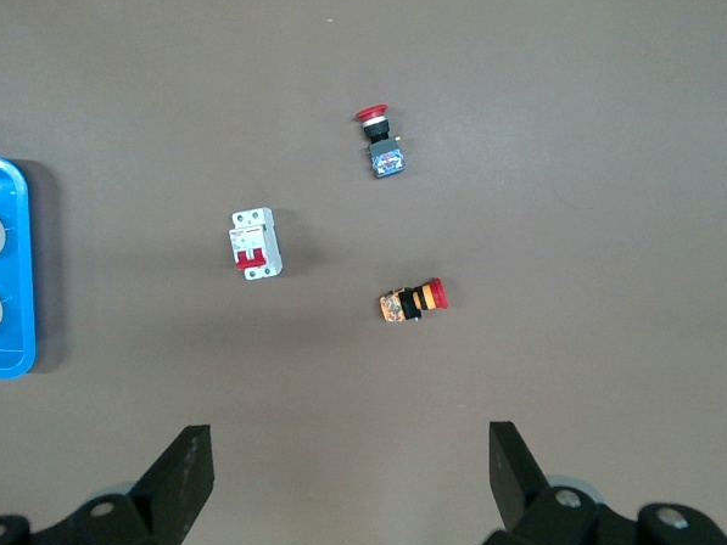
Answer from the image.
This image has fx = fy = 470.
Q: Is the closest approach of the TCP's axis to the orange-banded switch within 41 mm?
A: No.
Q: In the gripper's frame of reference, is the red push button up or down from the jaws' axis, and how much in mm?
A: 146 up
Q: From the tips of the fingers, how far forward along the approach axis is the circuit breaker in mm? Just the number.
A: 349
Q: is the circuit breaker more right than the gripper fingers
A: No.
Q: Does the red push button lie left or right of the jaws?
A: right
